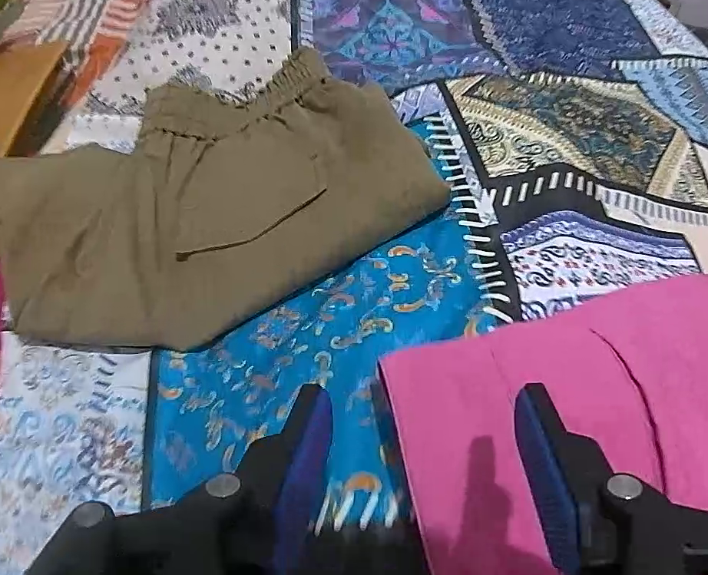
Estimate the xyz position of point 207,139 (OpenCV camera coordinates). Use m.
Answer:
(-0.122, -0.118, 0.360)

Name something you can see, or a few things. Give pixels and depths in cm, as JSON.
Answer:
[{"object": "patchwork bedspread", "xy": [391, 37], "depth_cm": 44.2}]

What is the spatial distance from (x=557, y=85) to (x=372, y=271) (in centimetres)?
25.3

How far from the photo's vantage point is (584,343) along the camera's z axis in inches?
7.39

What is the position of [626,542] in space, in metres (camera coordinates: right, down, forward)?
(0.042, 0.042, 0.059)

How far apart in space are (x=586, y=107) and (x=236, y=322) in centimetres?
30.2

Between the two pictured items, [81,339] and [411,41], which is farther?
[411,41]

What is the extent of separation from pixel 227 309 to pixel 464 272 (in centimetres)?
14.6

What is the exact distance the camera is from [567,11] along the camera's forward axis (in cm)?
44.4

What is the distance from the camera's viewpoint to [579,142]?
28.9cm

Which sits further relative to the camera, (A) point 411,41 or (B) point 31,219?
(A) point 411,41

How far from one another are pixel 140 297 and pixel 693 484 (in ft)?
1.070

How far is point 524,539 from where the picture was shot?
13.5 centimetres

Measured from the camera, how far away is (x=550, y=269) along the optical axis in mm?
221

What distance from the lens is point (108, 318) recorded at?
27.5cm

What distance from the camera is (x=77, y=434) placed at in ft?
0.765

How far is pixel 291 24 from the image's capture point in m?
0.451

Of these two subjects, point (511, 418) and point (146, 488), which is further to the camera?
point (146, 488)
